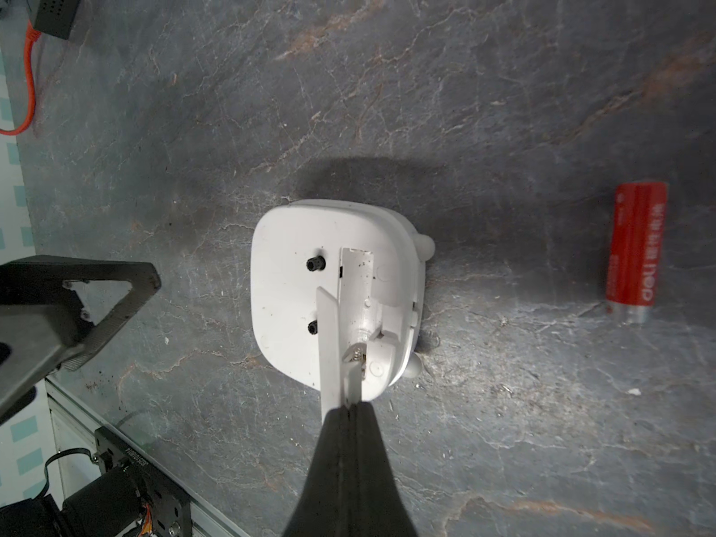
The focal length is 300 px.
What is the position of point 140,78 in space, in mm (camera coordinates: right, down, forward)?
(-187, -153, 247)

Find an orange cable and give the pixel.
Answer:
[32, 83]

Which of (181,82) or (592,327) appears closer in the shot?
(592,327)

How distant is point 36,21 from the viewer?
0.270 meters

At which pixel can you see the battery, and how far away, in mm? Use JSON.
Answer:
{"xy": [634, 251], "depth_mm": 111}

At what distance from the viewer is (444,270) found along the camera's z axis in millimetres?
156

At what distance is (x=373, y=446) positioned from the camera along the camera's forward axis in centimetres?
7.6

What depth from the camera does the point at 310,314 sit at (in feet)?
0.493

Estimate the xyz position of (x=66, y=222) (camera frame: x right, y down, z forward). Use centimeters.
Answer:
(-37.1, -5.5, 36.7)

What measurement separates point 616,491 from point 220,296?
0.260 m

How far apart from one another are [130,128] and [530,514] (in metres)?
0.394

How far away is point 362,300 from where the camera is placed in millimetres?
138

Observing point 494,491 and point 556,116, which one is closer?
point 556,116

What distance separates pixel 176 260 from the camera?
0.871 ft

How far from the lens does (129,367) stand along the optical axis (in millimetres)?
345

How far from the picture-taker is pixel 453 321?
0.158m

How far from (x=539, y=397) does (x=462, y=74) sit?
14.4 centimetres

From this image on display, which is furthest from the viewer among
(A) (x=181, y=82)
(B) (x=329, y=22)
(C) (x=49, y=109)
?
(C) (x=49, y=109)

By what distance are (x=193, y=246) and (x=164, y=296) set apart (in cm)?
7.1
